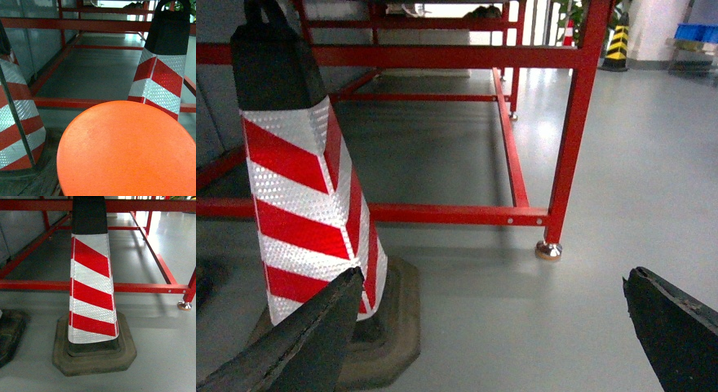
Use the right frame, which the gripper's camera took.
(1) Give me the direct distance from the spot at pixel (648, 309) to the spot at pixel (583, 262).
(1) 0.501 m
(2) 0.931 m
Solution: 2
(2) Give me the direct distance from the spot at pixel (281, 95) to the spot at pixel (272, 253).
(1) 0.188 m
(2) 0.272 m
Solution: 2
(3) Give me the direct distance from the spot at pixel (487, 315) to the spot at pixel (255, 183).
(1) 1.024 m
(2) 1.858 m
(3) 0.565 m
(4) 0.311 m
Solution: 3
